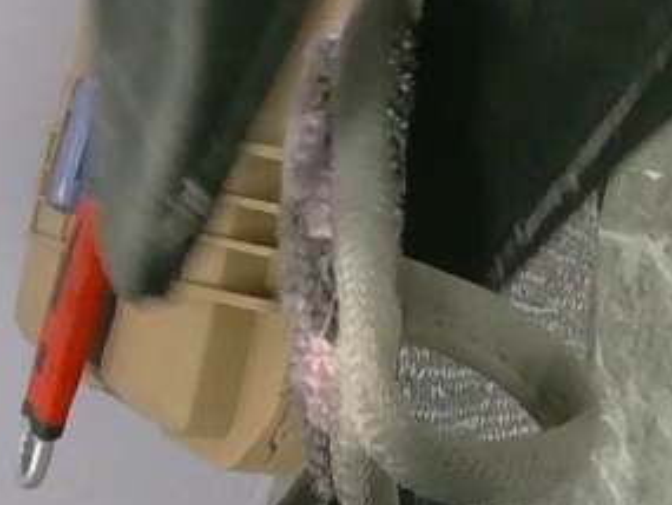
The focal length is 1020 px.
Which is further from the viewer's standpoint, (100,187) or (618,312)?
(618,312)

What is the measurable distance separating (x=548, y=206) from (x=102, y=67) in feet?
0.16

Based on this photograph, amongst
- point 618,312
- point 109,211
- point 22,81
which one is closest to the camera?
point 109,211

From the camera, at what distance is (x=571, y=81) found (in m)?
0.10

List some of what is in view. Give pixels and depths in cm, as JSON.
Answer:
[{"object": "limp grey cloth strip", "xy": [373, 296], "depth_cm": 10.5}]

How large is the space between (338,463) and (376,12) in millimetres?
51

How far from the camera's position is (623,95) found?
10.3 cm

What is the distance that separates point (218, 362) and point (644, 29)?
1.004 feet

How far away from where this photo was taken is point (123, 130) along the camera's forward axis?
0.306 feet

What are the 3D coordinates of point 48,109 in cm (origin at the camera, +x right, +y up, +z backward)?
(-15.6, 7.7, -58.4)

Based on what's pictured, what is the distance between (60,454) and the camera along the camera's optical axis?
2.070ft

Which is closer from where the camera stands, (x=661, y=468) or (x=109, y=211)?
(x=109, y=211)

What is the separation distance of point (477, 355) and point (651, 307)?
385 mm

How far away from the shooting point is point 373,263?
0.355 feet

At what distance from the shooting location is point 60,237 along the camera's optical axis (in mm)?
495

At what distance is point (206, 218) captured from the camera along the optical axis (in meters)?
0.09

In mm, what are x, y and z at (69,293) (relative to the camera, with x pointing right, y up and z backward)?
(-109, -18, -433)

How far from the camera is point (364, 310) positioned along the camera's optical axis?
10.5cm
